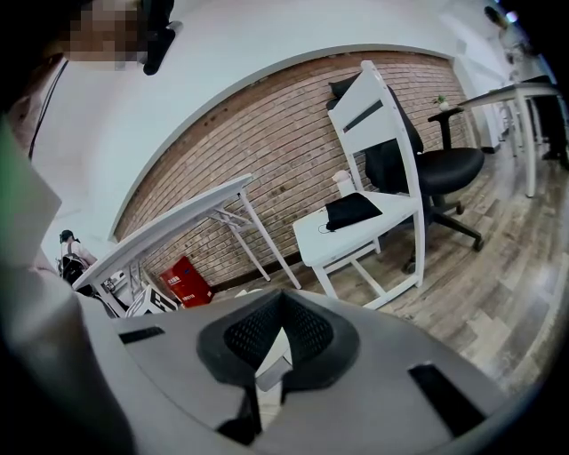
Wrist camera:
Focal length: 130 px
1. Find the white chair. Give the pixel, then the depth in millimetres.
column 356, row 226, 357 mm
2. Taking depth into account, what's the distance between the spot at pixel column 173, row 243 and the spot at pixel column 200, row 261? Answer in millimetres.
344 mm.
